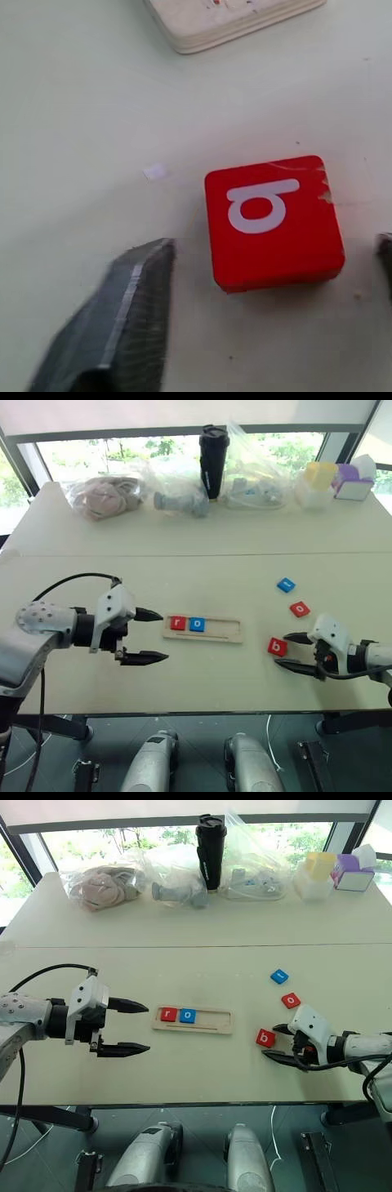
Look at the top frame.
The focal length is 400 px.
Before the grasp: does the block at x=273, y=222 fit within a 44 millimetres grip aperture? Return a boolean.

true

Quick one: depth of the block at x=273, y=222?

about 0.098 metres

